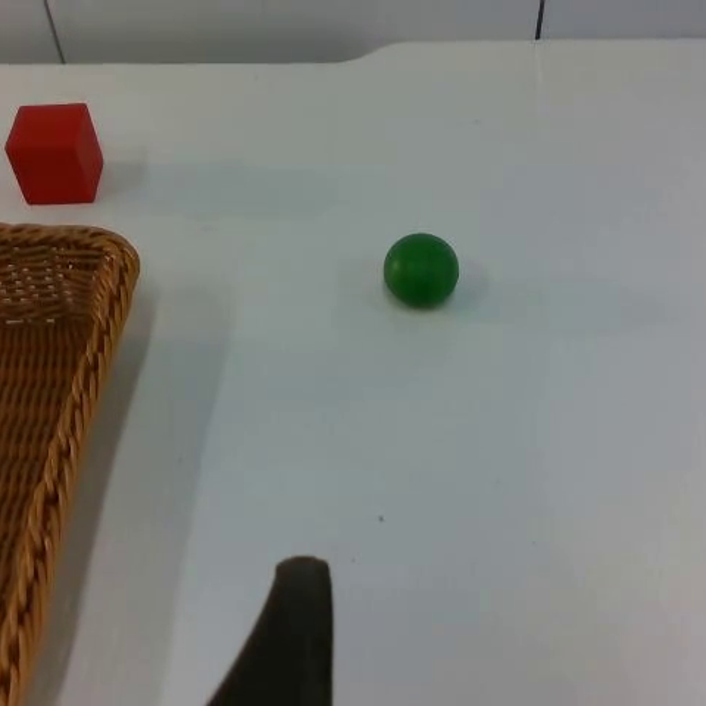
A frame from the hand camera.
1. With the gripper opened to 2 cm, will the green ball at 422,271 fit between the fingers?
Nope.
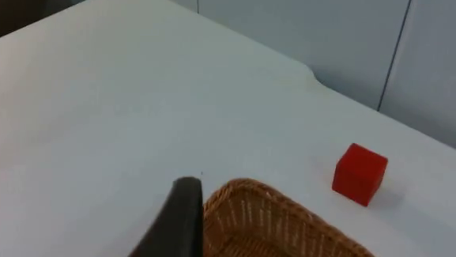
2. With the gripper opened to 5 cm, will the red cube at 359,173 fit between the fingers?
Nope.
